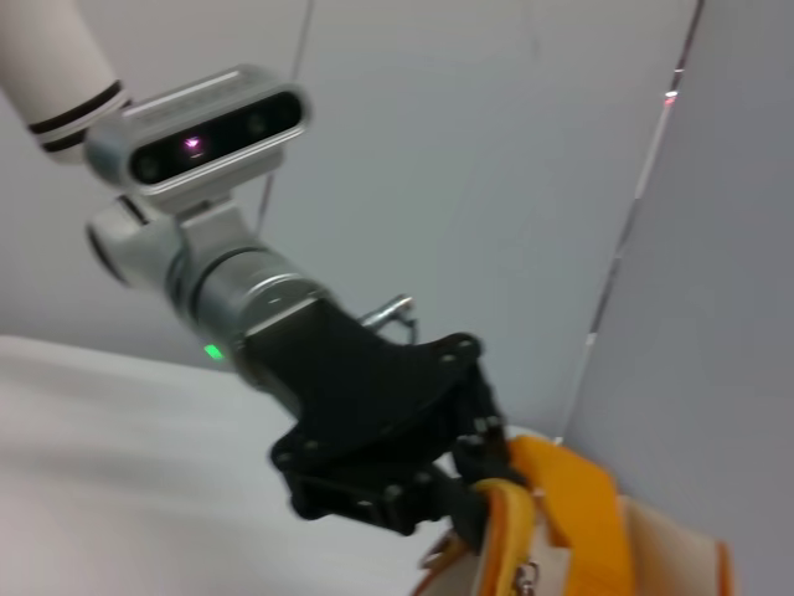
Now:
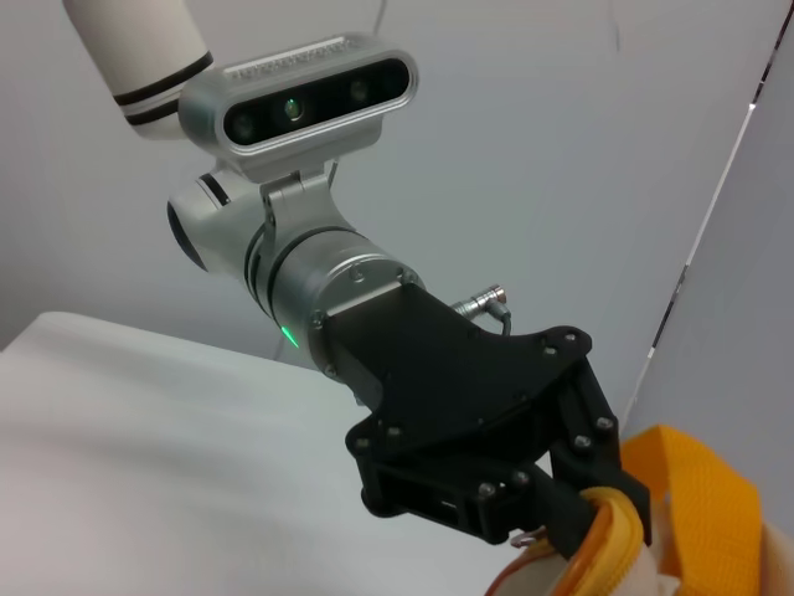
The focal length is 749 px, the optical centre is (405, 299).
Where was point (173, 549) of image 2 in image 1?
[114, 560]
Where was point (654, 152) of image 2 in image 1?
[577, 146]
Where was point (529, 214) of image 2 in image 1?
[461, 211]
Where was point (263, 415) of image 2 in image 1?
[205, 423]
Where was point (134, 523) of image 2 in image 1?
[74, 537]
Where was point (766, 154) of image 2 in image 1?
[681, 144]
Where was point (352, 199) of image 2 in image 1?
[286, 203]
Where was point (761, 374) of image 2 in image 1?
[685, 354]
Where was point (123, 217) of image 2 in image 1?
[52, 232]
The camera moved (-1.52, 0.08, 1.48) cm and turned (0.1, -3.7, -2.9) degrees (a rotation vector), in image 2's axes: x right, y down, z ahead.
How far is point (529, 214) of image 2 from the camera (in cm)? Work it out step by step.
Same point in image 1: (461, 211)
Lens distortion: small
Without the rotation = (461, 211) rotated by (-0.1, 3.7, 2.9) degrees = (514, 216)
Parallax in x = 514 - 529 = -15 px
Pixels from centre = 514 - 405 = 109 px
Depth = (focal length * move right - pixels from centre * move ahead) / parallax = (749 * (-1.52) - 109 * 1.48) / (-15) = (-1138.48 - 161.32) / (-15) = -1299.8 / (-15) = 86.7 cm
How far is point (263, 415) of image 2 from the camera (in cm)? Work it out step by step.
Same point in image 1: (205, 423)
Lens distortion: small
Without the rotation = (205, 423) rotated by (-0.1, 3.7, 2.9) degrees = (250, 414)
Parallax in x = 250 - 263 = -13 px
Pixels from centre = 250 - 405 = -155 px
Depth = (focal length * move right - pixels from centre * move ahead) / parallax = (749 * (-1.52) - (-155) * 1.48) / (-13) = (-1138.48 - (-229.4)) / (-13) = -909.08 / (-13) = 69.9 cm
